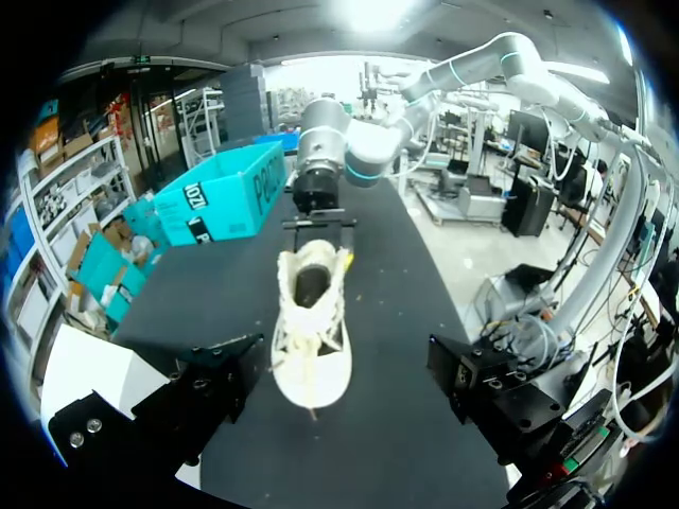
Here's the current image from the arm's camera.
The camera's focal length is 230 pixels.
Estimate the distance between the camera and the shoe near <310, 329>.
23.1 centimetres
does the camera sit more than 110 centimetres from point <170, 245>
No
Please estimate how far point <494, 320> lies from the shoe near <310, 329>.
99.6 centimetres
Point <273, 346> and point <170, 245>: distance?
48.6 centimetres
